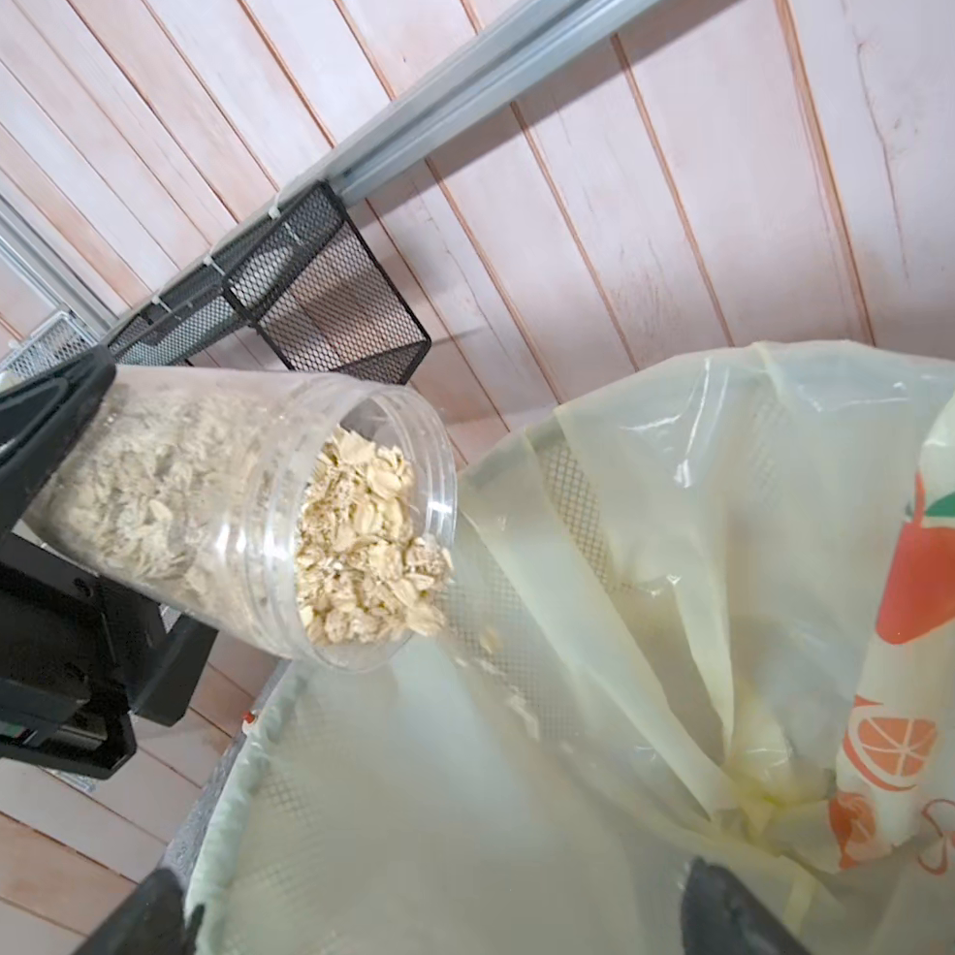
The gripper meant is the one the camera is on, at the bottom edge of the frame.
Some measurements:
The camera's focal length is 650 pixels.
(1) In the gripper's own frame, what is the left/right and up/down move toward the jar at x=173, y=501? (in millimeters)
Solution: left by 62 and up by 29
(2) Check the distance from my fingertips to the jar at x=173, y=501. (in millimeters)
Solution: 99
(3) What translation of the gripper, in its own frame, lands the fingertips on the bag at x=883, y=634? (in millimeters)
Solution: right by 137, down by 29 and forward by 109
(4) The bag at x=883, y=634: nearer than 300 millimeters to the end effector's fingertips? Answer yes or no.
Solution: yes
